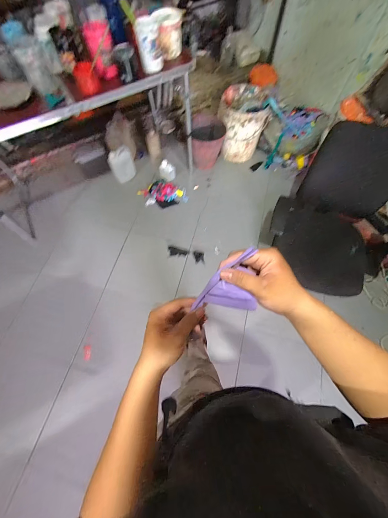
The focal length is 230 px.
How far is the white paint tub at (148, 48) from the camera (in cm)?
93.9
